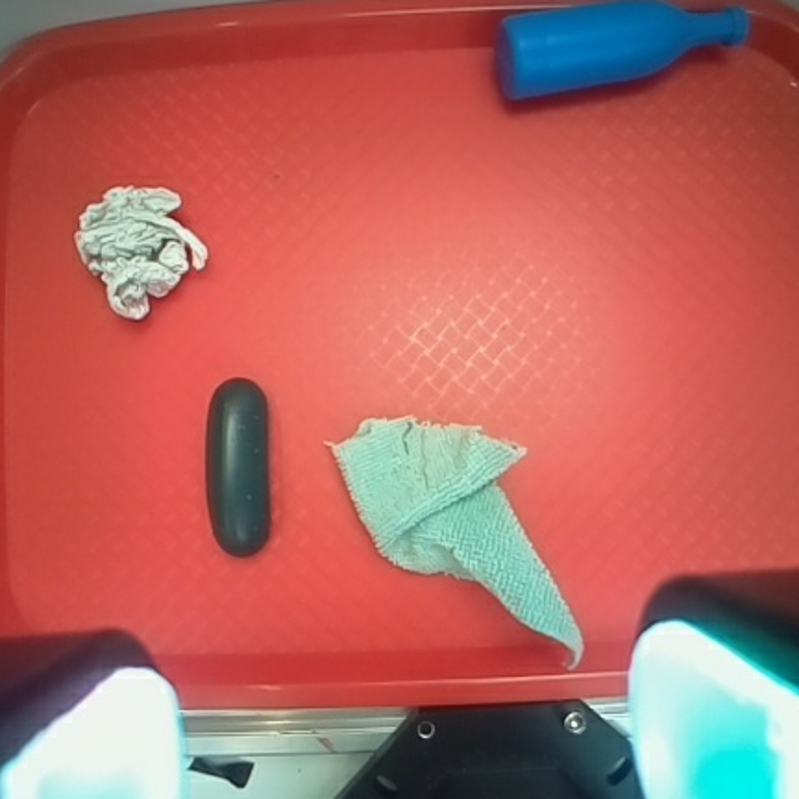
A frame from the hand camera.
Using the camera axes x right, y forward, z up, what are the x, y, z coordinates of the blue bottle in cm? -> (9.2, 27.5, 17.5)
